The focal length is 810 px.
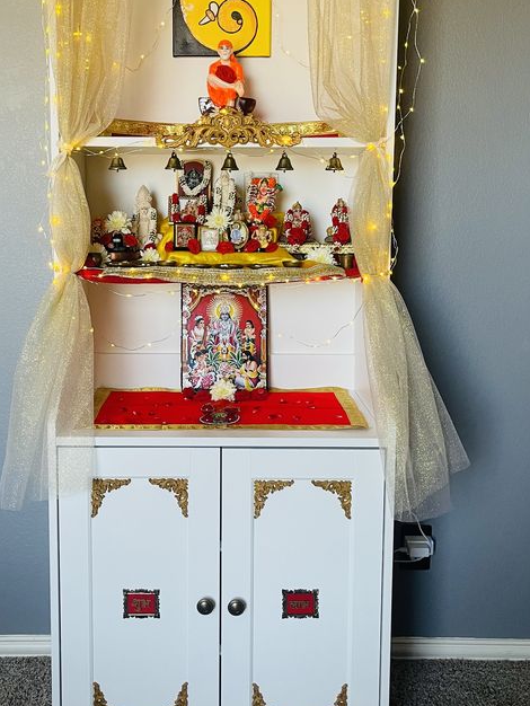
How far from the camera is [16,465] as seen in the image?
80.7 inches

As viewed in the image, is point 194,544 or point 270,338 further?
point 270,338

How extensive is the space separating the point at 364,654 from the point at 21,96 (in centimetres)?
184

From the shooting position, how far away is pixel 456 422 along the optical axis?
8.62ft

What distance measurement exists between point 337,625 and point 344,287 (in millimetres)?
966

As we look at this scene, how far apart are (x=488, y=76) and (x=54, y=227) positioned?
54.1 inches

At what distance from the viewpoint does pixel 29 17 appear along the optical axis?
2.32 meters

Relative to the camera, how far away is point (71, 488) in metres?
2.03

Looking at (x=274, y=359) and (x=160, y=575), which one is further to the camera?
(x=274, y=359)

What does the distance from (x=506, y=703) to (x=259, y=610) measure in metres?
0.91

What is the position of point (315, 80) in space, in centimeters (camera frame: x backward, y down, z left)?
(-201, -68, -13)

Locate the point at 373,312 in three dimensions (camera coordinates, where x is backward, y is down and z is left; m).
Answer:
(-2.09, -0.10, -0.28)

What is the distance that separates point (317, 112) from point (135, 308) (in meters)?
0.82

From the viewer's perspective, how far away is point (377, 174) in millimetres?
2057

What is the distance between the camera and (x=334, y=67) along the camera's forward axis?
2004 millimetres

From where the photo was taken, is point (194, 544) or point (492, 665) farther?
point (492, 665)

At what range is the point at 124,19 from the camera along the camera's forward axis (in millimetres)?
1983

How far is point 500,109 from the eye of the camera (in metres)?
2.46

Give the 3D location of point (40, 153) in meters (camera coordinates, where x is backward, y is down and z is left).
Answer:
(-2.39, -0.60, 0.68)

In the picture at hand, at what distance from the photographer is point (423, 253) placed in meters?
2.52

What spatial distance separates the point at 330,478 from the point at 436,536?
76cm
